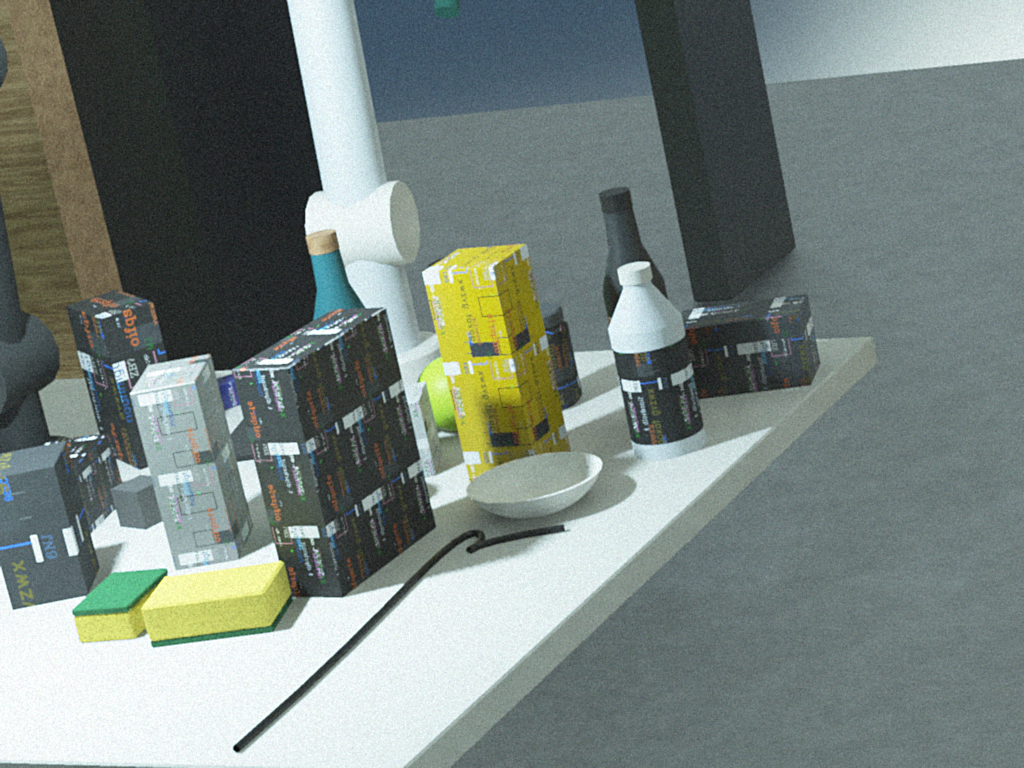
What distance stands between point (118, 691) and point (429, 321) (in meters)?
3.600

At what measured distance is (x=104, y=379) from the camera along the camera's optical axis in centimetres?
309.1

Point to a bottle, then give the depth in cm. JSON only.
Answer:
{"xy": [654, 370], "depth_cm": 273.9}

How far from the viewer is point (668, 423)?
2754 mm

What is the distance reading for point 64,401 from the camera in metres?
3.411

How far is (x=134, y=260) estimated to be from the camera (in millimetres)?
5437

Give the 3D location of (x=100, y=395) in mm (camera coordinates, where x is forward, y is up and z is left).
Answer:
(3120, -12, 428)

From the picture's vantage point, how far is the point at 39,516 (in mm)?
2714

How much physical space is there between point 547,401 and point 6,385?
587mm

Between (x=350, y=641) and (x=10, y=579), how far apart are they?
42.1 cm

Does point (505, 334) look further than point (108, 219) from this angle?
No

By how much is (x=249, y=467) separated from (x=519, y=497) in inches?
15.35

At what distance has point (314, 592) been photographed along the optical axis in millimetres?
2601

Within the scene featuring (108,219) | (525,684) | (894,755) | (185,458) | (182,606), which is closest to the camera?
(525,684)

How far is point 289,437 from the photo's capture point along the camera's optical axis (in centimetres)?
255.4

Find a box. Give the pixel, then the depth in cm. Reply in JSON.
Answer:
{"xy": [192, 462], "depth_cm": 271.9}

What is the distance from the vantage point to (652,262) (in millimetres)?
2825

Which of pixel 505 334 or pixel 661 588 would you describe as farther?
pixel 661 588

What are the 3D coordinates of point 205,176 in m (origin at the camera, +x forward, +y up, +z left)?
(5.363, 0.371, 0.548)
